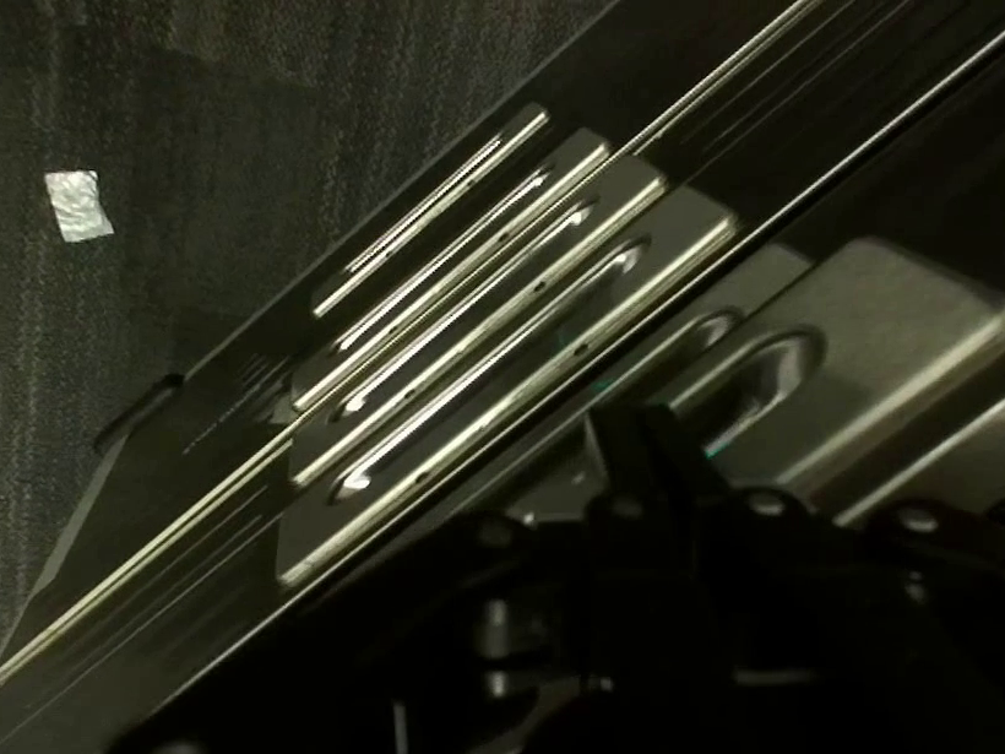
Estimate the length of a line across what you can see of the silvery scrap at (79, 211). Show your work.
Real size ≈ 7.1 cm
Edge pixels: (68, 172), (89, 241)
Apparent size = √((89 − 68)² + (241 − 172)²) = 72 px
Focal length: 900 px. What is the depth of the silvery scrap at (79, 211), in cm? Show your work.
Distance = focal length × real size ÷ apparent size = 900 × 7.1 ÷ 72 = 88.8 cm
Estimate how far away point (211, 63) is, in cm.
90.3
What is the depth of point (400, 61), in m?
0.93
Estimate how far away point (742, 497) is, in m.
0.14
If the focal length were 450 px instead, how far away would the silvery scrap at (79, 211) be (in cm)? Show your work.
Distance = focal length × real size ÷ apparent size = 450 × 7.1 ÷ 72 = 44.4 cm
